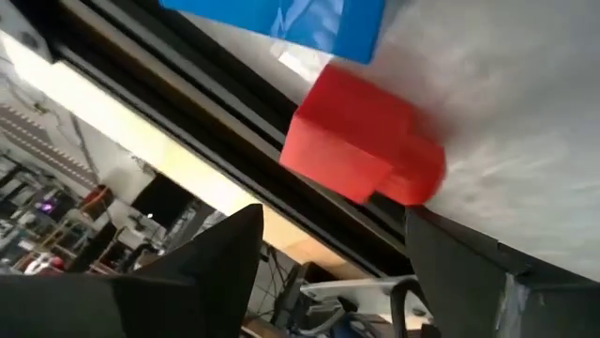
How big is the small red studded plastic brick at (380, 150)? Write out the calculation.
Actual size: about 5.6 cm
Edge pixels: (297, 109), (442, 181)
Size in pixels = sqrt((442 - 297)^2 + (181 - 109)^2) = 162 px
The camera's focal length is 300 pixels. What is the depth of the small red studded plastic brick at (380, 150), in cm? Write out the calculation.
Distance from the camera = focal length * actual size / size in pixels = 300 * 5.6 / 162 = 10.4 cm
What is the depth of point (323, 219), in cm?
18.3
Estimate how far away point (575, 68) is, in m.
0.081
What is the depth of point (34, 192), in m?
3.300
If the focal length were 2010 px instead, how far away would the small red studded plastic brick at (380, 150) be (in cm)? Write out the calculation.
Distance from the camera = focal length * actual size / size in pixels = 2010 * 5.6 / 162 = 69.5 cm
